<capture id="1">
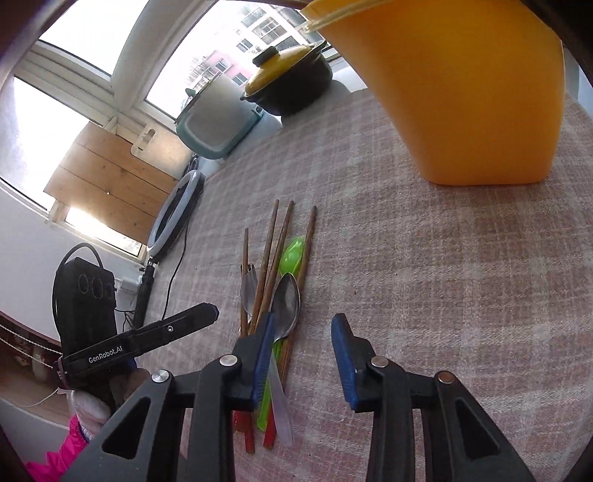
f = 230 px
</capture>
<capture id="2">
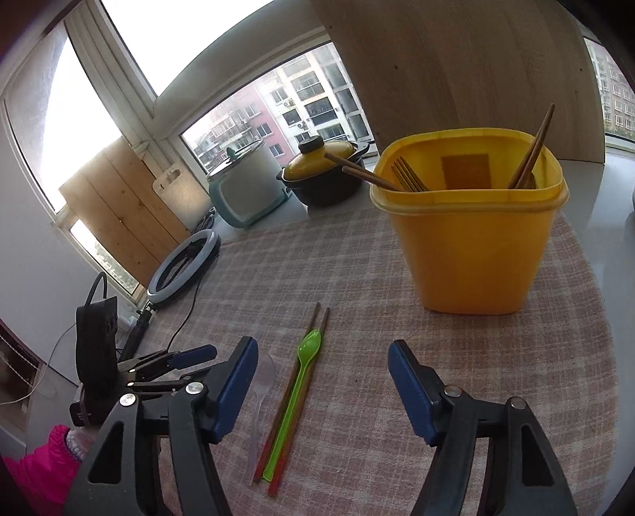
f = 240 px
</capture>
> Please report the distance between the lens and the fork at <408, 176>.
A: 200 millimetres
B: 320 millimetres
A
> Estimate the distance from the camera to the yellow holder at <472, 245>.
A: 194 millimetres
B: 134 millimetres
B
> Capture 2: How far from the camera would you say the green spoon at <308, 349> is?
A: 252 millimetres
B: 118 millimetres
A
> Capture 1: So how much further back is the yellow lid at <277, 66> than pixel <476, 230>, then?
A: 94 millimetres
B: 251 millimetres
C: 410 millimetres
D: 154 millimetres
D
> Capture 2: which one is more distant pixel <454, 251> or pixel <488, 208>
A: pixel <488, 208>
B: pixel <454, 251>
B
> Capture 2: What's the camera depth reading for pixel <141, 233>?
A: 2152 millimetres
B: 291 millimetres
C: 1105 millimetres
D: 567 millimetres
D
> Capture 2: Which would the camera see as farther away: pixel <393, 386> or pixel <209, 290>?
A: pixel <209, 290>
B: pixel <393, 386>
A
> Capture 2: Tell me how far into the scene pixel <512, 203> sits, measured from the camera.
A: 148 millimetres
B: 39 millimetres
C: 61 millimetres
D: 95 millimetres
D
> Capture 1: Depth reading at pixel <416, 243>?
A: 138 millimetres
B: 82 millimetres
A
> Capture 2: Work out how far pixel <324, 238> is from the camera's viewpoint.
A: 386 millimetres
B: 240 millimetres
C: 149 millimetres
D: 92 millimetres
A
